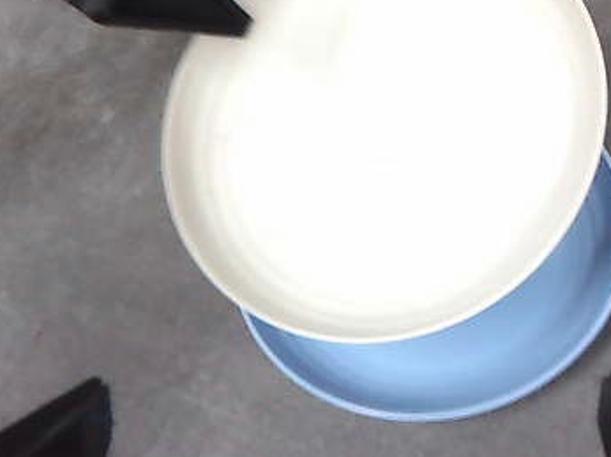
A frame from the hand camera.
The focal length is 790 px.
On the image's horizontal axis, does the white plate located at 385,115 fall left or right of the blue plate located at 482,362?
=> Left.
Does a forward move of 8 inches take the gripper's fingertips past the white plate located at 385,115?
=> No.
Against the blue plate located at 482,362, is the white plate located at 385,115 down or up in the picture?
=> Up.
